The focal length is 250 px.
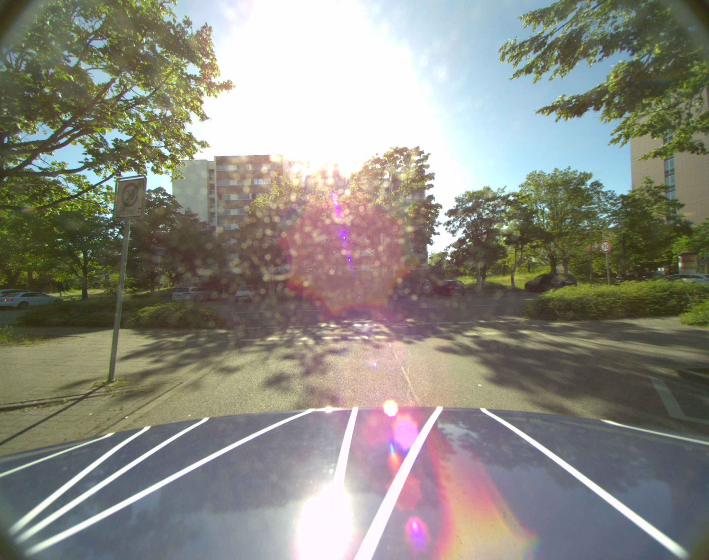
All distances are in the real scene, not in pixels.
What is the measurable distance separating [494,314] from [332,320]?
7.18 metres

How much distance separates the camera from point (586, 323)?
778 cm

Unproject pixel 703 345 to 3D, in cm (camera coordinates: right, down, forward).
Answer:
(723, 131, 517)

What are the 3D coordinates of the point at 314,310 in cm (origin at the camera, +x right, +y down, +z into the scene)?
(-231, 154, 1381)

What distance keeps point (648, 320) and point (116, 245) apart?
37.4 metres

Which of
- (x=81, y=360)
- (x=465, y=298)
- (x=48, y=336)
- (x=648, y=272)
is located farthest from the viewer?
(x=648, y=272)

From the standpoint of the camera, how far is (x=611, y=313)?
806 cm

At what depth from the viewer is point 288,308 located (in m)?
15.6

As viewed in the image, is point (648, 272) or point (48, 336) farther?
point (648, 272)

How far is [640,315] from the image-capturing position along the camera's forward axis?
788 centimetres

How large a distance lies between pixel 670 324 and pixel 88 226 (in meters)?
39.7

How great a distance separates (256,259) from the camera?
3308cm

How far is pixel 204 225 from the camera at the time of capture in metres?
46.2

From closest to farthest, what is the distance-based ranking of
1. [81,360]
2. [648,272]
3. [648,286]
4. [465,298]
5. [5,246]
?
[81,360], [648,286], [465,298], [5,246], [648,272]

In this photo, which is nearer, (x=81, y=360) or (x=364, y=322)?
(x=81, y=360)

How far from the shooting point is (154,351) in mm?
5836

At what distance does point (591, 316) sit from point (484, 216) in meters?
28.2

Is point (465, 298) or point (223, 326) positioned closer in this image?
point (223, 326)

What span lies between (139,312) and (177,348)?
5065mm

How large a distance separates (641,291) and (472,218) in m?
24.9

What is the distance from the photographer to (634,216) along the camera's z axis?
26525mm

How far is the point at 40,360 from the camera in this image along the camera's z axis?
5.02 meters

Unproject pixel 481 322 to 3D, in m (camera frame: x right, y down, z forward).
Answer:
(4.55, 1.44, 9.02)
